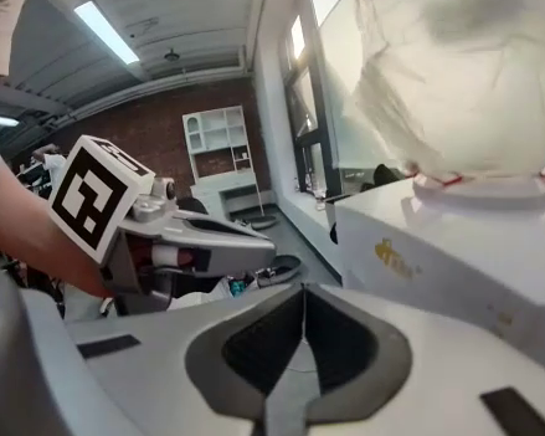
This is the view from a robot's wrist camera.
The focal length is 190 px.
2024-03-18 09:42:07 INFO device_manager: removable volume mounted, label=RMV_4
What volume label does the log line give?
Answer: The volume label is RMV_4.
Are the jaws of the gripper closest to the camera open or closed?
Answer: They look closed.
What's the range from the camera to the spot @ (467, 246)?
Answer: 3.5 in
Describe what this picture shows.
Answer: A wide-angle view from a gripper shows a second hand-held gripper with a black and white marker cube, a white box with a gold logo on the right, and a room with a brick wall, a white shelf unit and windows.
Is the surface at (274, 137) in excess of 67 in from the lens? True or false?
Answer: true
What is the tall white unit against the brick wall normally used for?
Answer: It is normally used for storing or displaying things on its shelves.
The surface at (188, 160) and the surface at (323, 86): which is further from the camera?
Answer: the surface at (188, 160)
